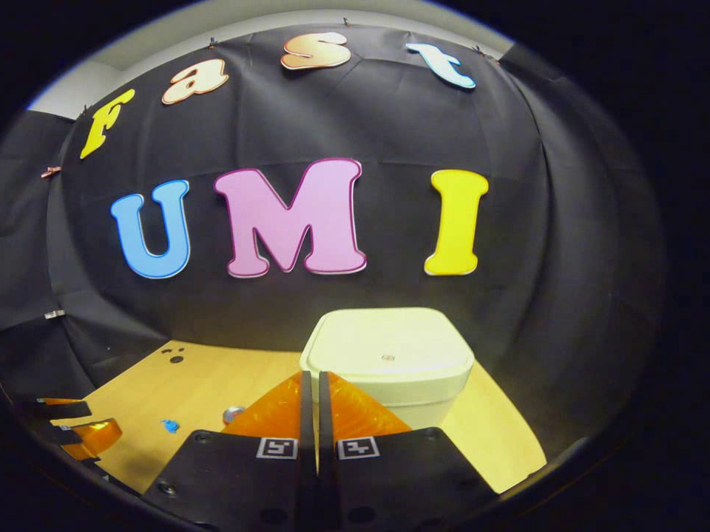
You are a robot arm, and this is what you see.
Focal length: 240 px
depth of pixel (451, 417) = 38.1 cm.
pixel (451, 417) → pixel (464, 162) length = 65.3 cm.
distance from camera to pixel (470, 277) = 59.9 cm.
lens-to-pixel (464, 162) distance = 49.0 cm.
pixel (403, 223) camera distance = 53.8 cm.
